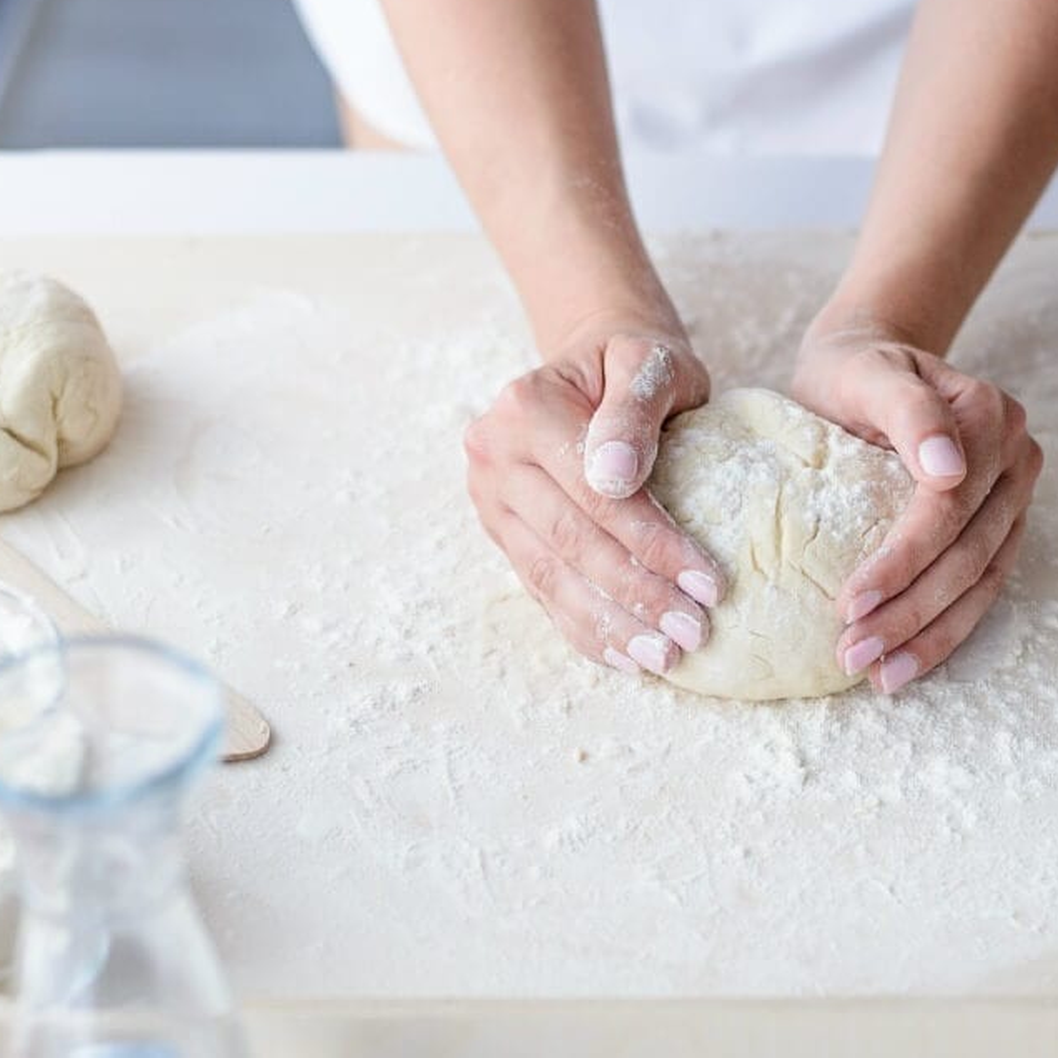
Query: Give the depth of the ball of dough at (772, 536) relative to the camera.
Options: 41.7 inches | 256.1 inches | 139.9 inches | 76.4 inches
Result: 41.7 inches
